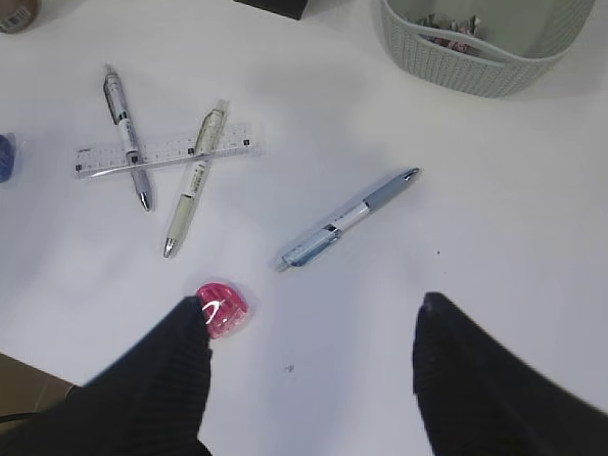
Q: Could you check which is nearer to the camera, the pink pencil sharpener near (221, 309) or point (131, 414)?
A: Point (131, 414)
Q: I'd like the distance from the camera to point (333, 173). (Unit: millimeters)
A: Around 436 mm
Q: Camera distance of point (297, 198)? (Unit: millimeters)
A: Around 434 mm
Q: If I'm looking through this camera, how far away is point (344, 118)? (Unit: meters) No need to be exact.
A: Around 0.45 m
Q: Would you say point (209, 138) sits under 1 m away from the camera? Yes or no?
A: Yes
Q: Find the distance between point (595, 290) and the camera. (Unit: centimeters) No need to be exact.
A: Around 40 cm
